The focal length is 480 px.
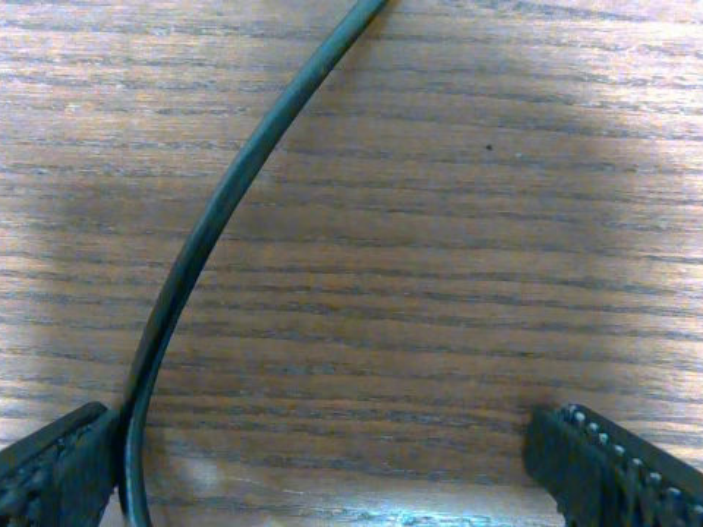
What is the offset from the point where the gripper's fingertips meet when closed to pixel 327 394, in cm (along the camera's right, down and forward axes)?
(-0.1, -0.7, 0.3)

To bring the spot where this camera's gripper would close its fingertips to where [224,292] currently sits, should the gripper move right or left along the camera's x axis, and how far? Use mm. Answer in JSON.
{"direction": "left", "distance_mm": 22}

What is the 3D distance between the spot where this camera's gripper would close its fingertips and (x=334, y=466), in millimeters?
9

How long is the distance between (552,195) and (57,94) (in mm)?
106

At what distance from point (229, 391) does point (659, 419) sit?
89 millimetres

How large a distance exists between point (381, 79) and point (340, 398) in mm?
67

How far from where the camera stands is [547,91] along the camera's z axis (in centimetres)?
10.0

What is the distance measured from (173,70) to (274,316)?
56 mm

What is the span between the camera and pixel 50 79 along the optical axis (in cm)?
9.7

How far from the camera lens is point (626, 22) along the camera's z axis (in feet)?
0.33

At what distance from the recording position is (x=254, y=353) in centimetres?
9.8

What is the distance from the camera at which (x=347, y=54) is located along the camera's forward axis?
99 mm

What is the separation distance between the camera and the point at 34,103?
0.319 ft

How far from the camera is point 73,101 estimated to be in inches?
3.84

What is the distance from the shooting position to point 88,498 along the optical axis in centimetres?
8.8

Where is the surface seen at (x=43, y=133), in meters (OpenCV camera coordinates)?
(-0.065, -0.027, 0.097)

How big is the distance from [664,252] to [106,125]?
119mm

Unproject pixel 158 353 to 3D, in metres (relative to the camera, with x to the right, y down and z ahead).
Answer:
(-0.040, 0.019, 0.097)

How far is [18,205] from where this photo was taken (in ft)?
0.32

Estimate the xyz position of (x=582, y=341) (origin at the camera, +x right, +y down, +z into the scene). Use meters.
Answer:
(0.048, 0.016, 0.099)

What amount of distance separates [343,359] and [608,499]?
5.3 centimetres
